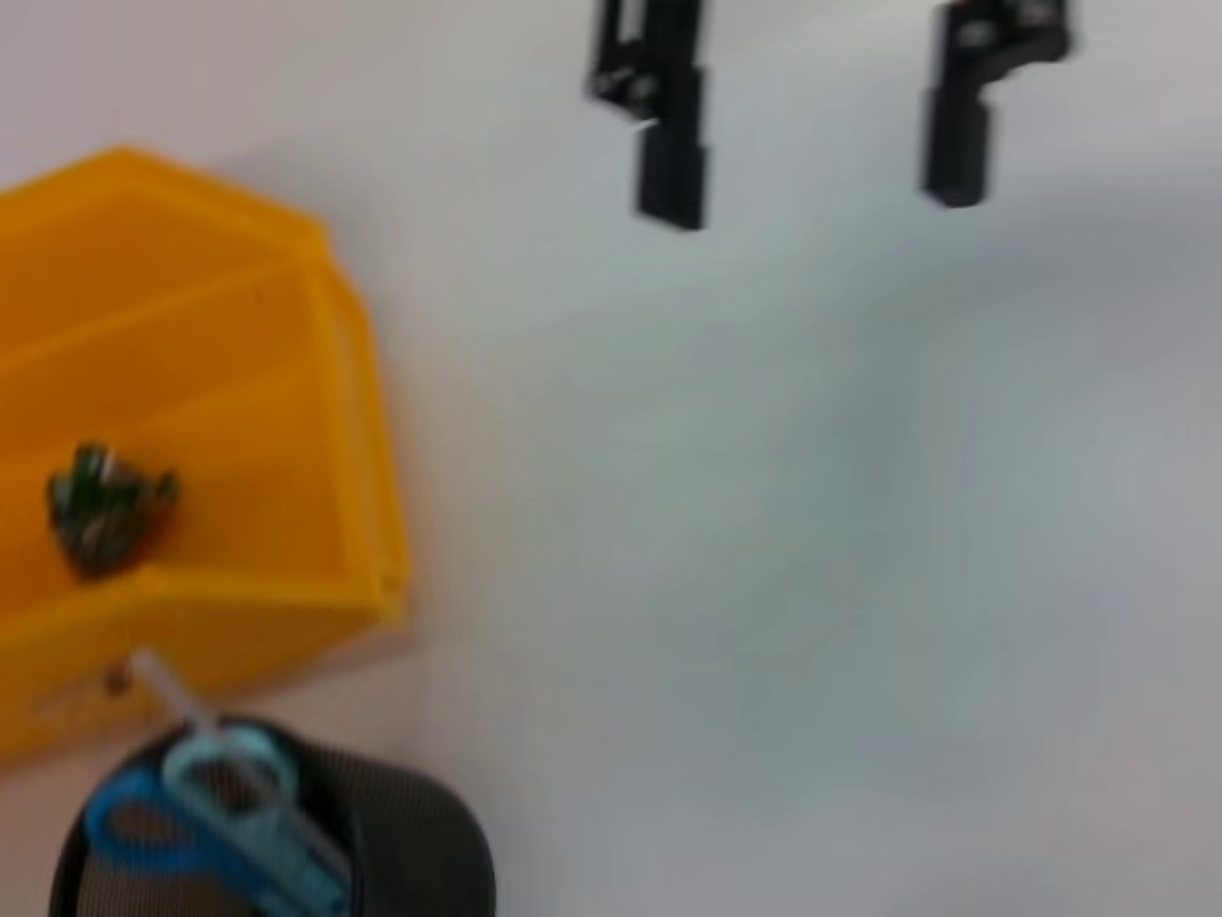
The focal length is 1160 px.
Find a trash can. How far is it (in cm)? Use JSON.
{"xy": [289, 497], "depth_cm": 43.0}
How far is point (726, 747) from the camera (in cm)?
36.4
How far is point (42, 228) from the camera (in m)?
0.357
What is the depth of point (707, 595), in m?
0.383
